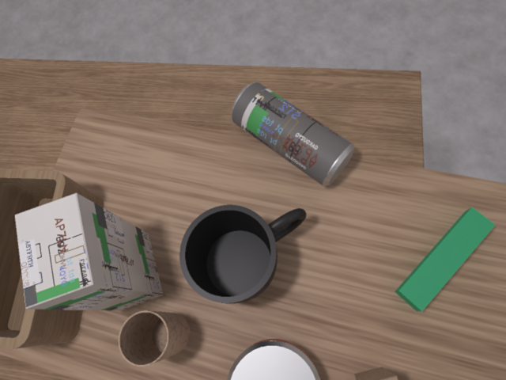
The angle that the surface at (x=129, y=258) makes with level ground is 90°.
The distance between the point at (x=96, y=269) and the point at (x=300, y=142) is 8.7 inches.
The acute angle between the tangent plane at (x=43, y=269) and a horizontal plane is 0°.
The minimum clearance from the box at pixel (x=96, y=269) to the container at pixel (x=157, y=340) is 0.7 inches.
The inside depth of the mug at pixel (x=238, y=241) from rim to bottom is 2.8 inches.
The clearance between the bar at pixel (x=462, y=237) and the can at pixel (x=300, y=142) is 4.6 inches.
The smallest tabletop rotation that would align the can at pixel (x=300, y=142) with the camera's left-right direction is 40°.
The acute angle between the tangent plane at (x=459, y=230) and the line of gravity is 89°.
